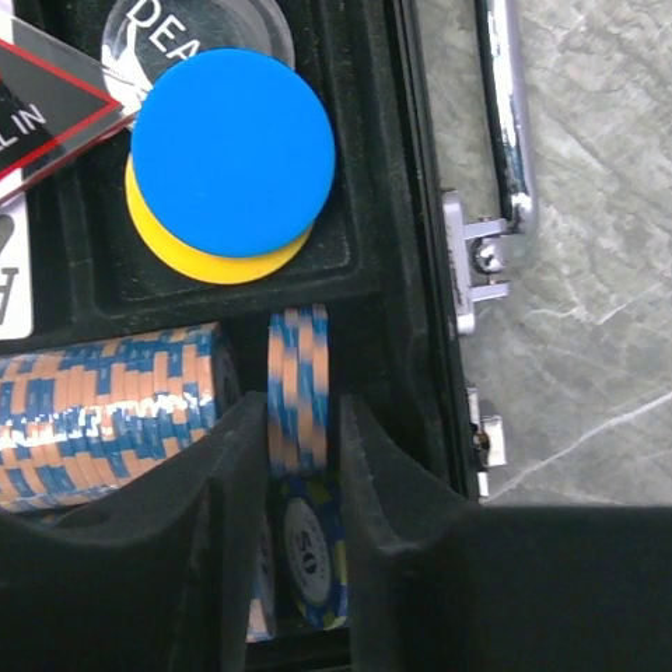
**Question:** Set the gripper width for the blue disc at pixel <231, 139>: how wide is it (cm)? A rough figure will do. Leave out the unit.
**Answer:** 5

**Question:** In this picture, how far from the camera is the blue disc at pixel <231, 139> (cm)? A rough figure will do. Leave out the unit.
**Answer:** 15

